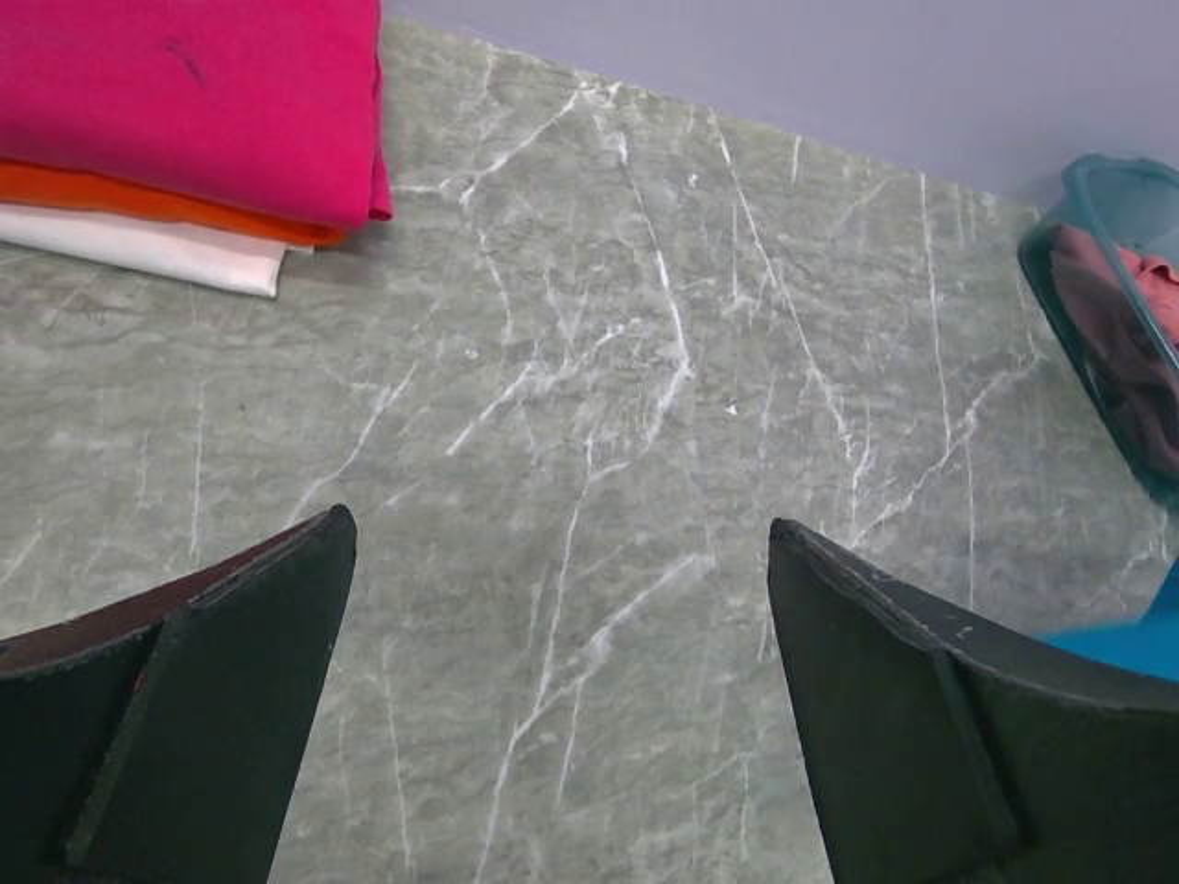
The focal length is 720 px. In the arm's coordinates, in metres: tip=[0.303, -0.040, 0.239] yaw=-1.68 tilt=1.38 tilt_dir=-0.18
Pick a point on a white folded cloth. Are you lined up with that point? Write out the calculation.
White folded cloth: at (166, 253)
Where the gripper would land if lowered straight down: (392, 691)
Offset right in the image: about -0.145 m
Offset up in the image: about 0.198 m
Image right, in the arm's axes = (cos(yaw), sin(yaw)) = (cos(-1.68), sin(-1.68)) = (-0.109, -0.994)
Image up, in the arm's axes = (-sin(yaw), cos(yaw)) = (0.994, -0.109)
Move = offset right * image right + offset up * image up = -0.145 * (-0.109, -0.994) + 0.198 * (0.994, -0.109) = (0.213, 0.123) m
Target = tip + move = (0.303, -0.040) + (0.213, 0.123) = (0.516, 0.083) m
Distance to move = sqrt(0.213^2 + 0.123^2) = 0.246 m
Lined up (within 0.02 m)? 0.246 >= 0.02, so no
